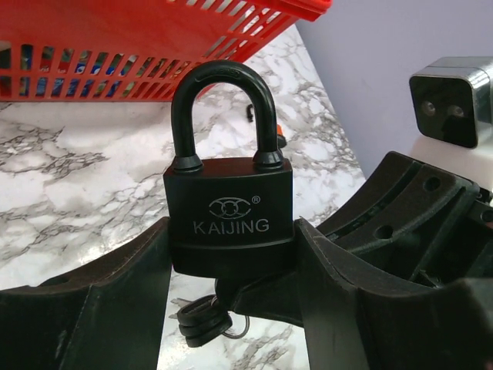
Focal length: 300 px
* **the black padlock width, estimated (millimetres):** 52
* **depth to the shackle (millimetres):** 113
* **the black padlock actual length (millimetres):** 88
